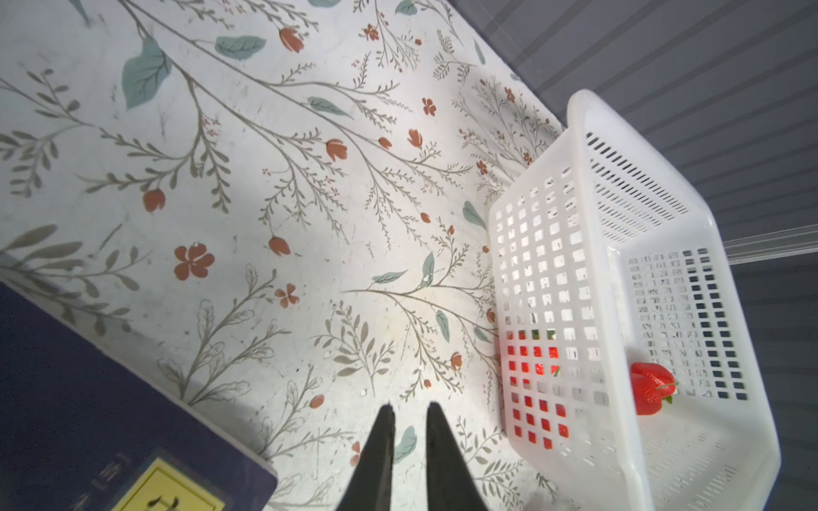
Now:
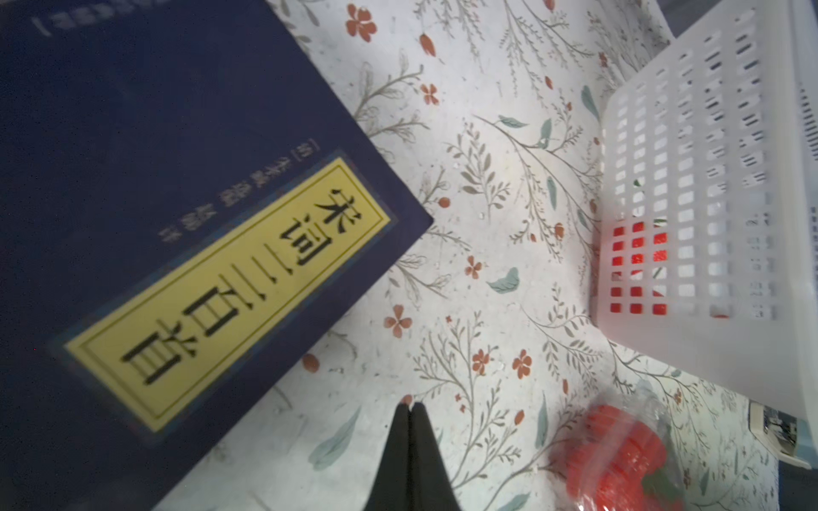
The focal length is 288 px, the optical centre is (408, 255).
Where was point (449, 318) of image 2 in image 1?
out of view
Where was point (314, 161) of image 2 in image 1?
[123, 479]
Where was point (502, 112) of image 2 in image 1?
[376, 272]
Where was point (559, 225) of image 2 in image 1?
[455, 354]
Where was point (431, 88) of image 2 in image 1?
[288, 288]
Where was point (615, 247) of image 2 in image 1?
[510, 365]
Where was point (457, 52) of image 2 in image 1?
[316, 237]
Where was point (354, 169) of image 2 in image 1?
[177, 462]
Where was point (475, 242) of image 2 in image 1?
[359, 424]
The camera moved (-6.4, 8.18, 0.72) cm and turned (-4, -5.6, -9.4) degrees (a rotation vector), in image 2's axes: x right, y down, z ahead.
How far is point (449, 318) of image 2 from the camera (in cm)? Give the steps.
Same point in image 1: out of view, so can't triangulate
Estimated depth ≈ 15.3 cm
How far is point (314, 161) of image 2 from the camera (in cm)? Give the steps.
Same point in image 1: (123, 479)
Lens distortion: small, but non-square pixels can throw off triangulation
Estimated depth ≈ 10.6 cm
